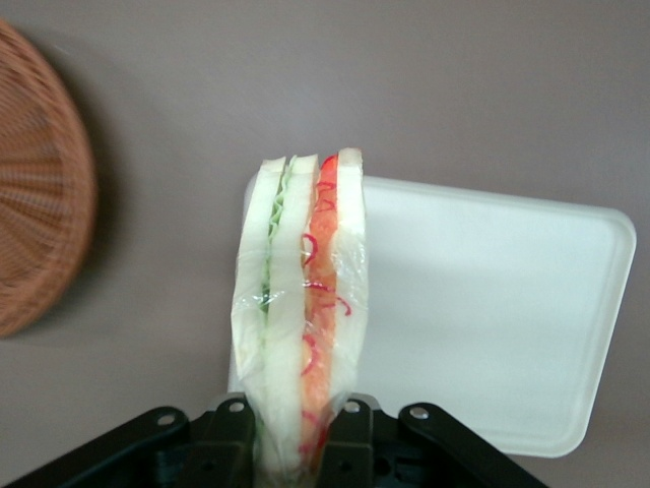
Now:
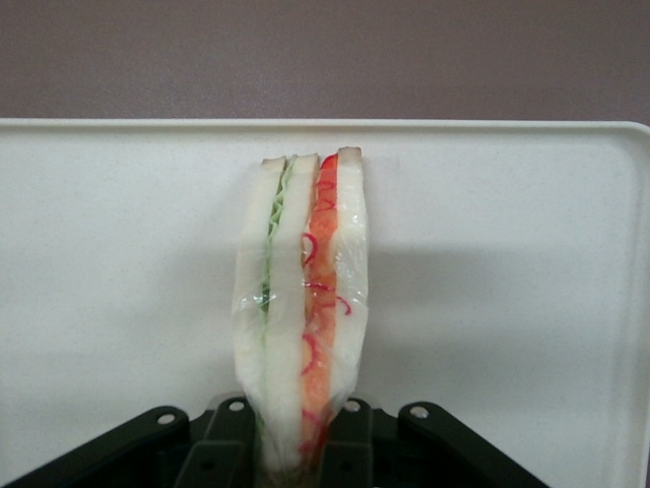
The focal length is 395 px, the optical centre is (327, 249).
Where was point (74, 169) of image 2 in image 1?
hidden
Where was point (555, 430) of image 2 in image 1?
[549, 374]
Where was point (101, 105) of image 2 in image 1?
hidden
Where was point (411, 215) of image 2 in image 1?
[493, 246]
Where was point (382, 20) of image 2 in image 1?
[496, 145]
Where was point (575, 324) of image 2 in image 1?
[570, 318]
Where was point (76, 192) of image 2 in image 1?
hidden
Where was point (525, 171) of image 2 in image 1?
[557, 232]
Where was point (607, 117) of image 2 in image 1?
[605, 210]
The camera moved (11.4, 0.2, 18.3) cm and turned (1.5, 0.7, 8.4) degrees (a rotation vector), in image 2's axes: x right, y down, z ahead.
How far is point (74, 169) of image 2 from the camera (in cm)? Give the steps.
In image 1: hidden, so can't triangulate
Depth ≈ 19.4 cm
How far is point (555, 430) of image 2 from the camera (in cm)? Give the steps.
In image 1: (549, 374)
Lens distortion: small
With the camera's turn undone = (549, 374) rotated by (-1.5, -0.7, -8.4) degrees = (561, 351)
Parallax in y = 351 − 430 = -79 px
Pixels from centre = 351 − 249 = 102 px
Depth = (focal length × move down − pixels from centre × move ahead) ÷ parallax = (395 × 0.2 − 102 × 18.3) ÷ (-79) = (79 − 1866.6) ÷ (-79) = -1787.6 ÷ (-79) = 22.6 cm
